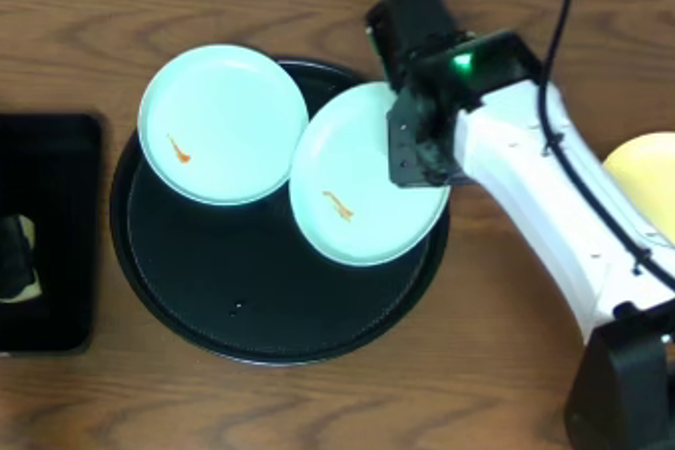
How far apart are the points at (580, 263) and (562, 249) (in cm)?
2.0
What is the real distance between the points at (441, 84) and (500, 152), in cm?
6.4
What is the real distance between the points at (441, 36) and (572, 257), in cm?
22.2
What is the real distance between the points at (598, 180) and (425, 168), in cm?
25.4
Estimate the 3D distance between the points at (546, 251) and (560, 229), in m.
0.03
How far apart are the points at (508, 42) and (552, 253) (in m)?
0.15
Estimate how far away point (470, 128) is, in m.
0.58
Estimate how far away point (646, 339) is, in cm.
47.2
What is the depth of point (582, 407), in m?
0.53
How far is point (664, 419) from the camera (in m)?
0.49
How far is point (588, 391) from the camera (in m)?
0.52
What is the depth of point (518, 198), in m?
0.57
